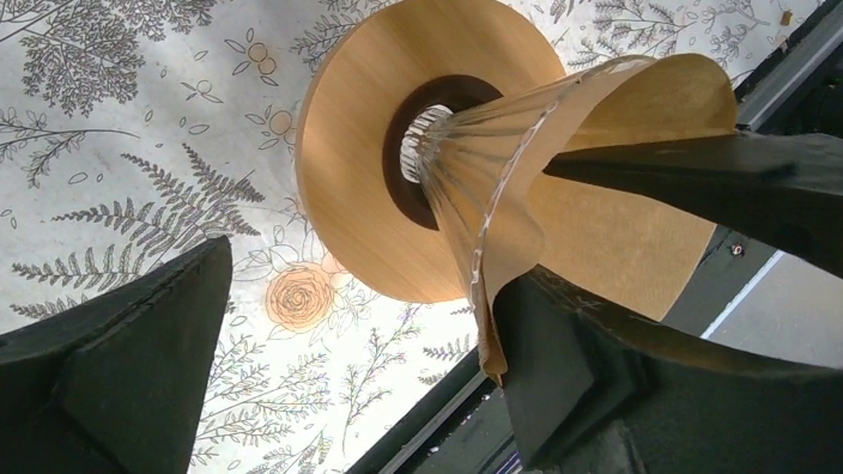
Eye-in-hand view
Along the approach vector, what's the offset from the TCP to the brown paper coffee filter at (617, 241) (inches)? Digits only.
0.7

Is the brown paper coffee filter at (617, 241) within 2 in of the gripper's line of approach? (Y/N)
N.

